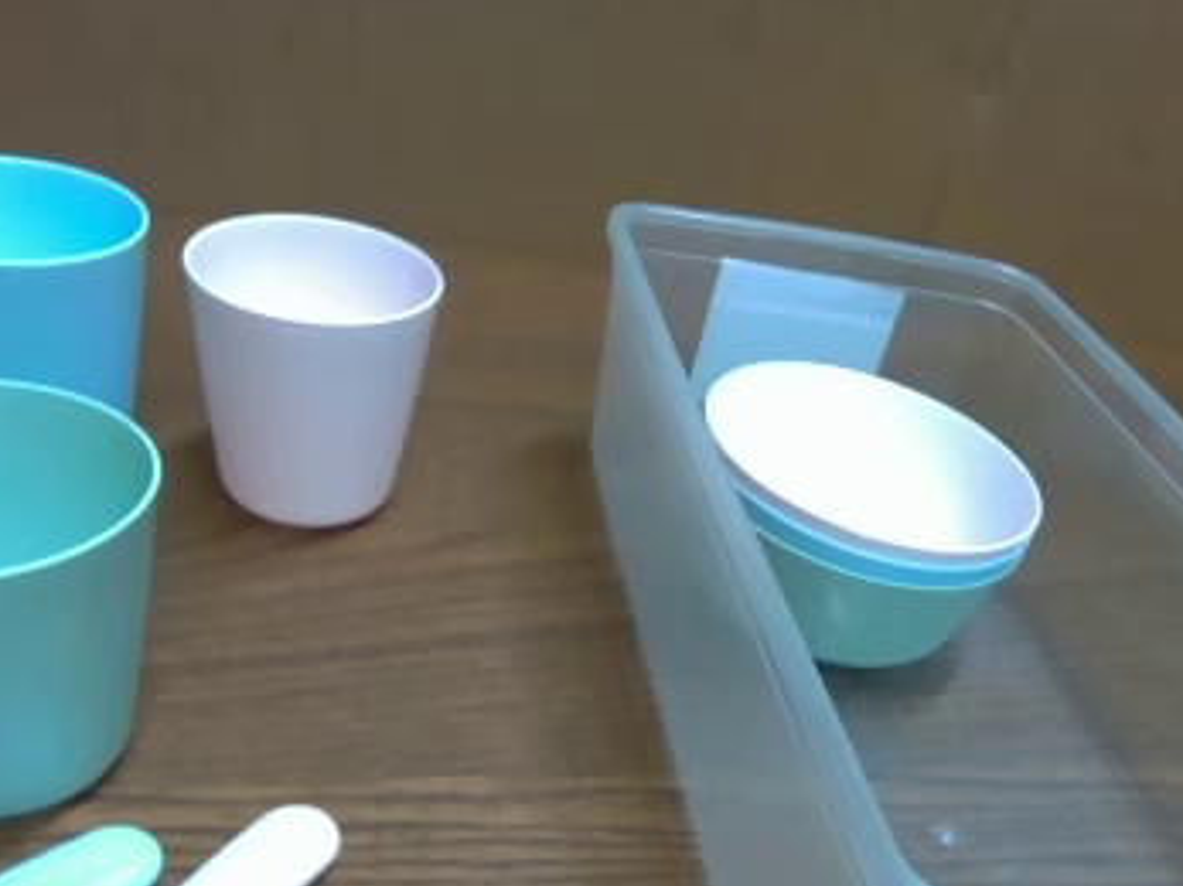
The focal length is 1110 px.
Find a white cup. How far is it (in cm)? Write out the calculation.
Position in the image: (311, 291)
Endpoints: (313, 216), (313, 526)
Size in the image = 526 - 216 = 310 px
Physical size ~ 10.2 cm
Distance = focal length * physical size / size in the image = 1110 * 10.2 / 310 = 36.5 cm
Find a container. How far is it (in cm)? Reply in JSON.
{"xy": [1174, 785], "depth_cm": 36.2}
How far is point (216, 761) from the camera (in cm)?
29.2
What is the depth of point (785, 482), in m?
0.345
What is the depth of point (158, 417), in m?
0.403
